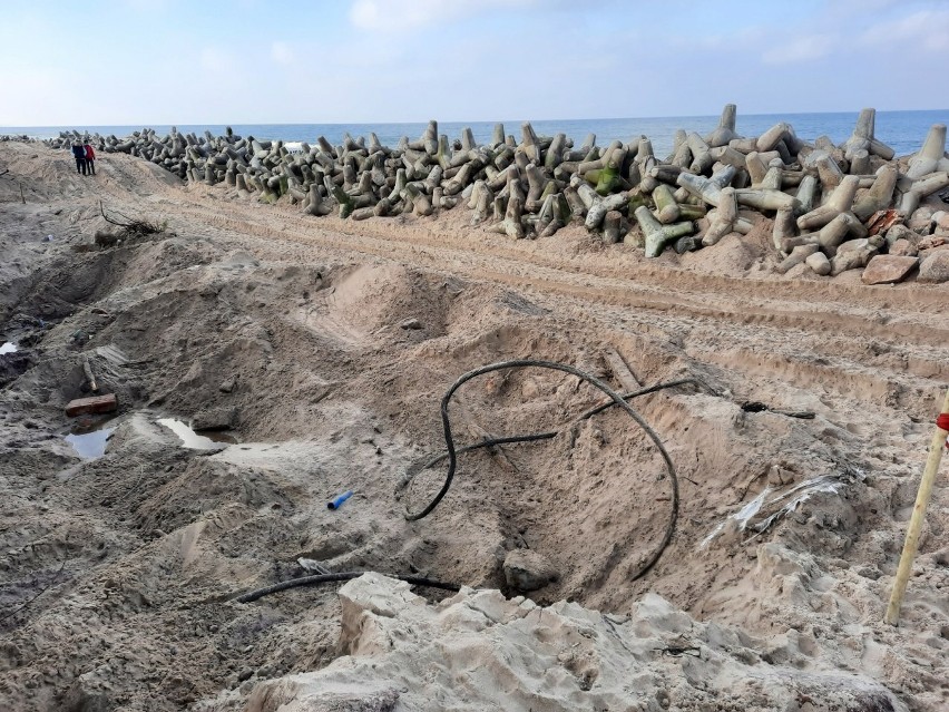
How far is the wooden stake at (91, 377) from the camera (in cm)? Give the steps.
Endpoints: (83, 358), (96, 392)
True size ~ 35.1 cm
Size in pixels = sqrt((96 - 83)**2 + (392 - 358)**2) = 36 px
Focal length ~ 680 px
Distance = focal length * true size / size in pixels = 680 * 35.1 / 36 = 663.0 cm
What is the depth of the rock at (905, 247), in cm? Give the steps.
Endpoints: (888, 248), (918, 249)
True size ~ 31.3 cm
Size in pixels = sqrt((918 - 888)**2 + (249 - 248)**2) = 30 px
Distance = focal length * true size / size in pixels = 680 * 31.3 / 30 = 709.5 cm
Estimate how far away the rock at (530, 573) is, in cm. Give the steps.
Endpoints: (502, 570), (558, 570)
True size ~ 32.1 cm
Size in pixels = 558 - 502 = 56 px
Distance = focal length * true size / size in pixels = 680 * 32.1 / 56 = 389.8 cm
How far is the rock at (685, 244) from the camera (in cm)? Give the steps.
Endpoints: (672, 247), (701, 240)
True size ~ 37.2 cm
Size in pixels = sqrt((701 - 672)**2 + (247 - 240)**2) = 30 px
Distance = focal length * true size / size in pixels = 680 * 37.2 / 30 = 843.2 cm
